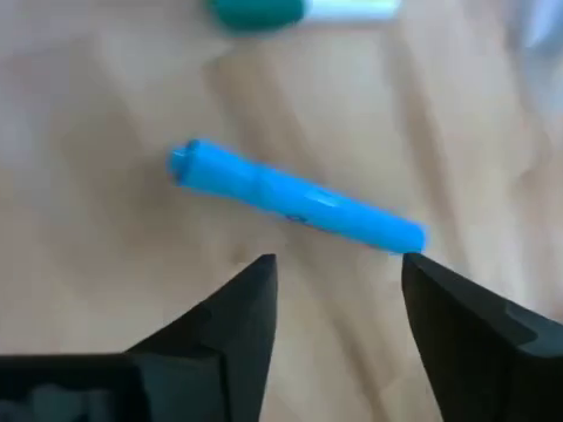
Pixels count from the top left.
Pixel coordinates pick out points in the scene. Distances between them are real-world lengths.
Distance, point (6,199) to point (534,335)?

roughly 5.5 inches

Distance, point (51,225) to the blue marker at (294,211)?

roughly 3.2 inches

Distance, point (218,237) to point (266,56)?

roughly 2.9 inches

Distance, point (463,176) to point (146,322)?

roughly 6.9 inches

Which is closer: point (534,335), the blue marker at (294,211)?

point (534,335)

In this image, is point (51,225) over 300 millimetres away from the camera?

no

